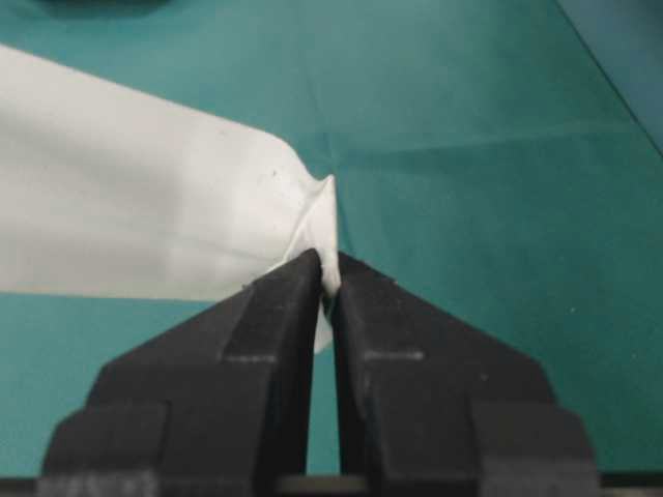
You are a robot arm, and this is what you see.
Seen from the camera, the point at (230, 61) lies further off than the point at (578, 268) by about 8.8 centimeters.
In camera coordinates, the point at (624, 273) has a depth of 34.6 centimeters.
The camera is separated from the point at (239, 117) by 40.2 centimeters.
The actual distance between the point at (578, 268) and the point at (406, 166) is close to 11.1 centimeters.
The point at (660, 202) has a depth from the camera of 38.1 centimeters.
